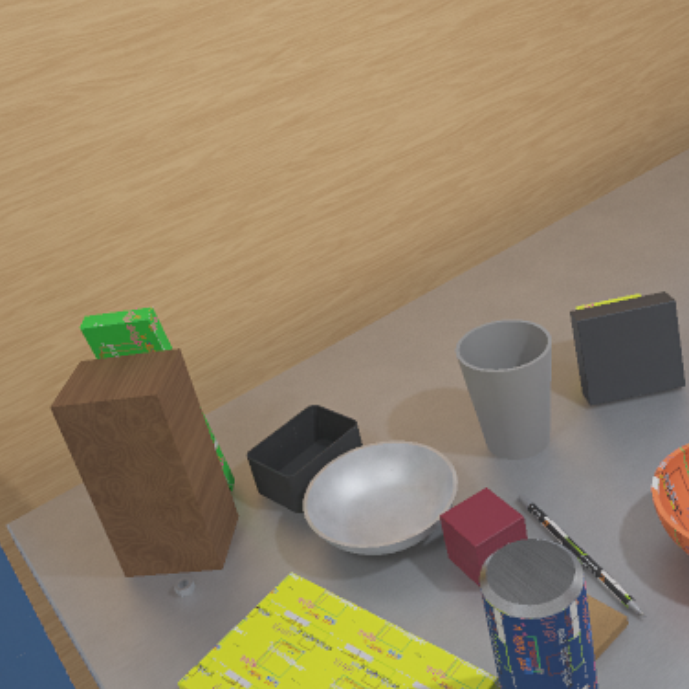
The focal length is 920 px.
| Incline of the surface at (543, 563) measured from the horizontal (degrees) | 0 |
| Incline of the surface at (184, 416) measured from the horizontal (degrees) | 90 |
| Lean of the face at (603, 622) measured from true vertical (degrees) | 89 |
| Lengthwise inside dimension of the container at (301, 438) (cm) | 8.1 |
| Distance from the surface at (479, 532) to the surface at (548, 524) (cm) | 7.1 |
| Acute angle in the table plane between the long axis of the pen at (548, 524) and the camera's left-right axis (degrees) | 66 |
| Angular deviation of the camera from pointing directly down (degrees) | 60 |
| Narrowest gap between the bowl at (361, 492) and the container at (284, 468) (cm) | 0.8 |
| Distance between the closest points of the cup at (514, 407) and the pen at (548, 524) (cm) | 4.7 |
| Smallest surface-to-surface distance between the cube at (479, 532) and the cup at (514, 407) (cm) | 7.6 |
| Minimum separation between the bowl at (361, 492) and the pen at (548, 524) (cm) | 5.0 |
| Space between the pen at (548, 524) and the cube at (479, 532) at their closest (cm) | 2.5 |
